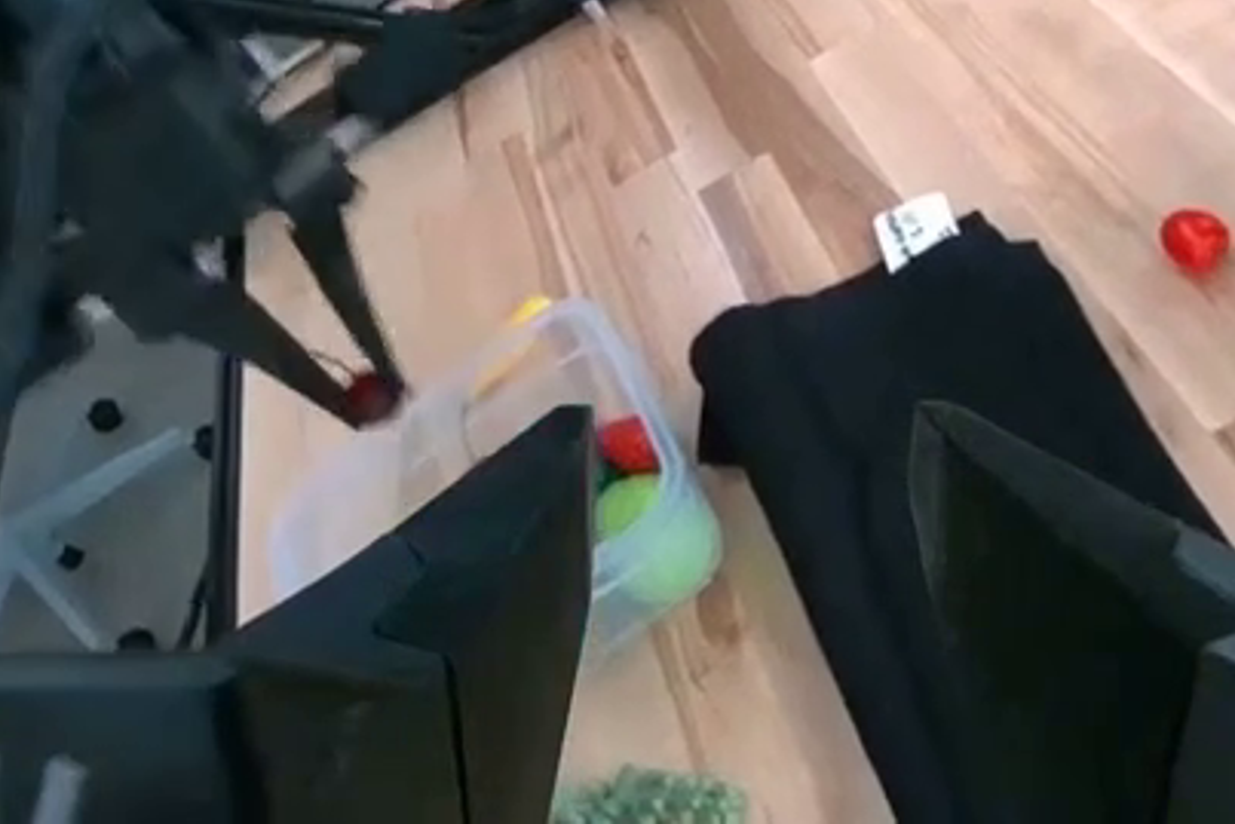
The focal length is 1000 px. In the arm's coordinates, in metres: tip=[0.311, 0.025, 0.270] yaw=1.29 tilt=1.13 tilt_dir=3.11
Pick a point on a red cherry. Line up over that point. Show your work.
Red cherry: pixel (1193, 237)
Going straight down, the gripper lands: below the image
Offset right in the image ≈ 0.087 m
Offset up in the image ≈ 0.208 m
Image right, in the arm's axes = (cos(yaw), sin(yaw)) = (cos(1.29), sin(1.29)) = (0.277, 0.961)
Image up, in the arm's axes = (-sin(yaw), cos(yaw)) = (-0.961, 0.277)
Move = offset right × image right + offset up × image up = 0.087 × (0.277, 0.961) + 0.208 × (-0.961, 0.277) = (-0.176, 0.141) m
Target = tip + move = (0.311, 0.025) + (-0.176, 0.141) = (0.135, 0.166) m
Distance to move = √((-0.176)² + 0.141²) = 0.226 m
Already lined up (within 0.02 m)? 0.226 ≥ 0.02, so no
